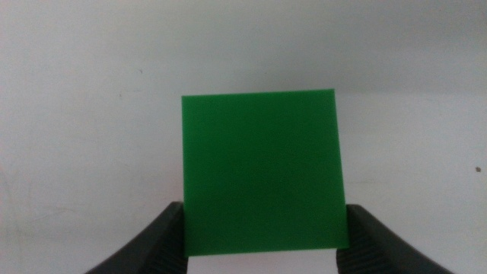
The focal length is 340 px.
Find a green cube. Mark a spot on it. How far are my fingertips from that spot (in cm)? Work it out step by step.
Where the fingertips would meet: pixel (262, 228), depth ≈ 11.9 cm
Green cube: pixel (264, 199), depth ≈ 10.6 cm
Ahead = object depth - fingertip depth = 10.6 - 11.9 = -1.3 cm
Right of the fingertips ≈ 0.0 cm
Down from the fingertips ≈ -1.2 cm
Total distance = sqrt(ahead^2 + right^2 + down^2) = sqrt((-1.3)^2 + 0.0^2 + (-1.2)^2) = 1.8 cm
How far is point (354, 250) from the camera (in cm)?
10.2
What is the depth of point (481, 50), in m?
0.236
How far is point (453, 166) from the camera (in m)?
0.224
